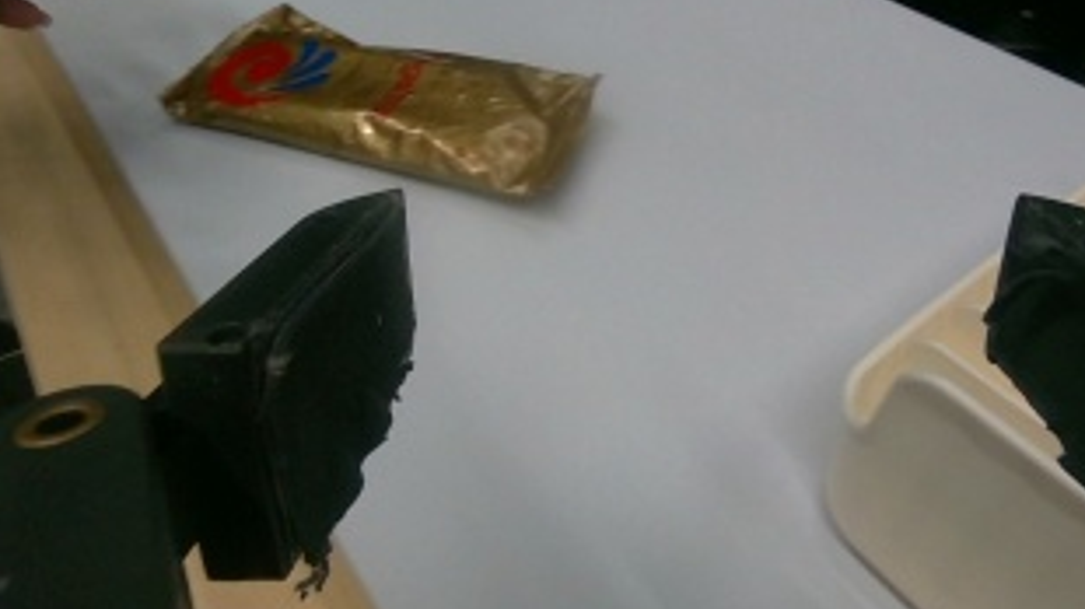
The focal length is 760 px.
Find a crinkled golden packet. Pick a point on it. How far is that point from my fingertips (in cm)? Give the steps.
Where the fingertips would meet: at (685, 246), depth ≈ 11.2 cm
Crinkled golden packet: at (449, 117), depth ≈ 35.1 cm
Forward = object depth - fingertip depth = 35.1 - 11.2 = 23.9 cm
Right of the fingertips ≈ -9.0 cm
Down from the fingertips ≈ -4.6 cm
Straight-line distance = √(forward² + right² + down²) = √(23.9² + (-9.0)² + (-4.6)²) = 25.9 cm
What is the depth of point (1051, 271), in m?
0.077
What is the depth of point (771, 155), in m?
0.396
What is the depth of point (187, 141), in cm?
36.0
